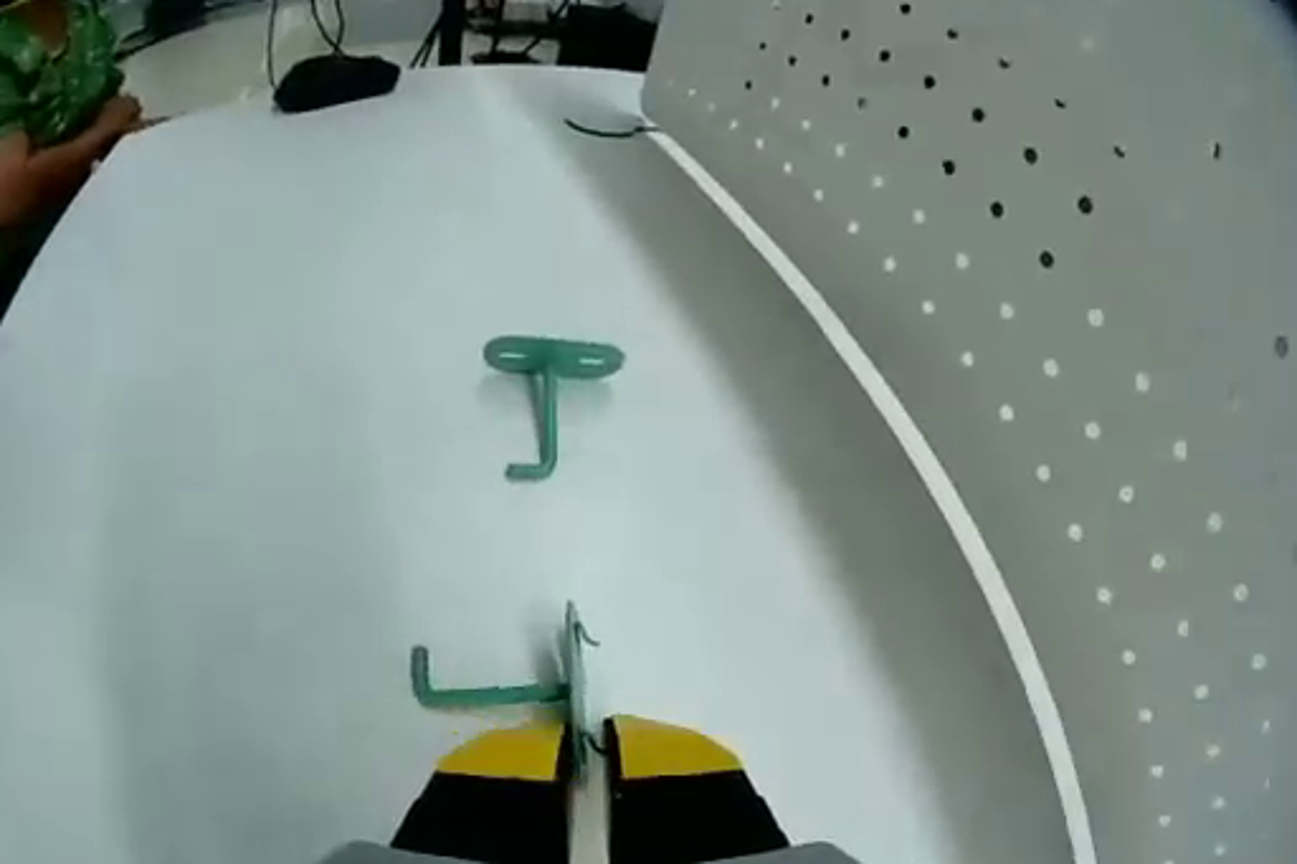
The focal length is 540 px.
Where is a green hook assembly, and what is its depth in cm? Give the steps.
Pixel: (548, 361)
Endpoints: (554, 340), (554, 464)
Size in pixels = 464 − 340 = 124 px
Physical size ≈ 3.9 cm
Distance from the camera = focal length × physical size / size in pixels = 540 × 3.9 / 124 = 17.0 cm
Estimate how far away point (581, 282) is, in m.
0.213
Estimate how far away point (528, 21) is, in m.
2.902
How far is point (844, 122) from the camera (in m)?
0.177
